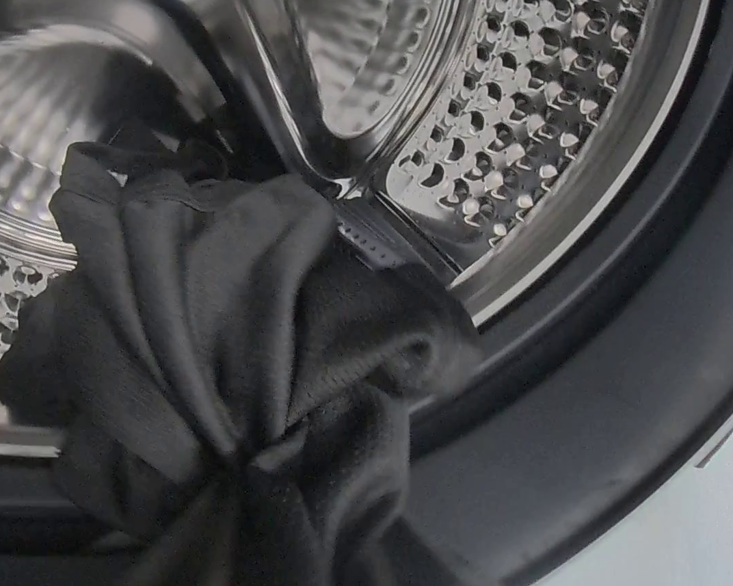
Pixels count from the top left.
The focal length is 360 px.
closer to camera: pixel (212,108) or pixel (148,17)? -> pixel (148,17)
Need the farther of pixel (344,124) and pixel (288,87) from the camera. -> pixel (344,124)
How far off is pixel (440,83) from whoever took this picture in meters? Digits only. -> 0.281
